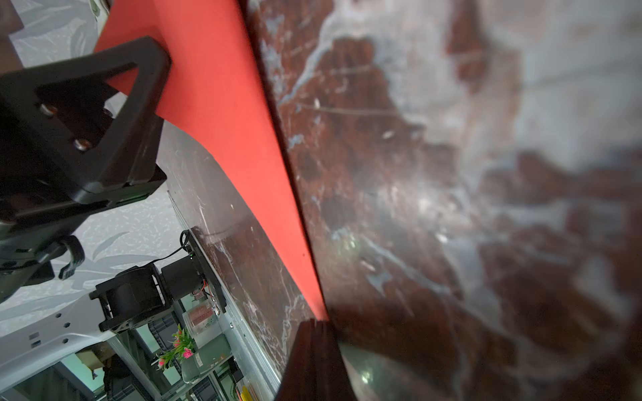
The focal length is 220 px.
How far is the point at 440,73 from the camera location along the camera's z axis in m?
0.034

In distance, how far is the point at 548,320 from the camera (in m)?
0.033

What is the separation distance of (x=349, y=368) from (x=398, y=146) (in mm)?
88

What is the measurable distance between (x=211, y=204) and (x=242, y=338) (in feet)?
0.763

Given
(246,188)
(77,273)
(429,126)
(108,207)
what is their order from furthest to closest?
(77,273)
(108,207)
(246,188)
(429,126)

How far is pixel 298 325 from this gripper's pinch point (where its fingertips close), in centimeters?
3.5

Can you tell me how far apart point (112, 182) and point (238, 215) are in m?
0.071

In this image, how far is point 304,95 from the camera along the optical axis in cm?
5.8

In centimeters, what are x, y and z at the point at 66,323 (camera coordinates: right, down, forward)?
(-33.8, 15.4, 30.7)

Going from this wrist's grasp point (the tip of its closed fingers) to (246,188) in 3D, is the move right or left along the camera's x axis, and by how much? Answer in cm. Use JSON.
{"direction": "left", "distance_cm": 3.3}

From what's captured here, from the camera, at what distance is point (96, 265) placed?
0.597 m

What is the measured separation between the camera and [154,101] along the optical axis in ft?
0.424

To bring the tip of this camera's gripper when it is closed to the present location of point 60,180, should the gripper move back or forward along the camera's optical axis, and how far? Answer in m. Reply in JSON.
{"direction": "forward", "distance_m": 0.025}

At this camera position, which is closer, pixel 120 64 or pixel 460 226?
pixel 460 226

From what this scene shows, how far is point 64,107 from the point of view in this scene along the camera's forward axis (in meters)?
0.124

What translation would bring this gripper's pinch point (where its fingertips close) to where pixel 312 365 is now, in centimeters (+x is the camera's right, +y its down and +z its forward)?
(-0.1, -0.2, -2.4)

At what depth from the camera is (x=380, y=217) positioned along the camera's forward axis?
0.171ft

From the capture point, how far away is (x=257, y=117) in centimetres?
7.7

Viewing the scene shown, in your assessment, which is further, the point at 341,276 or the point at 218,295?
the point at 218,295

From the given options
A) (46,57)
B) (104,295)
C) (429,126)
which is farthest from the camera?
(46,57)

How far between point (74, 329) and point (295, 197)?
42.6 cm

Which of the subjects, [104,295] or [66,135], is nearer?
[66,135]

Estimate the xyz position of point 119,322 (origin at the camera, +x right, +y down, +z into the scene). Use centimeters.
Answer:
(-28.3, 16.3, 32.8)

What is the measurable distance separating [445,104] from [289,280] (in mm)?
99

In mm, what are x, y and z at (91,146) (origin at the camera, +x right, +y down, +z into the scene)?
(-122, -29, 124)

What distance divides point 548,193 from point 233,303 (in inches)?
13.44

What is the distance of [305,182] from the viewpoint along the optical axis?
0.072 metres
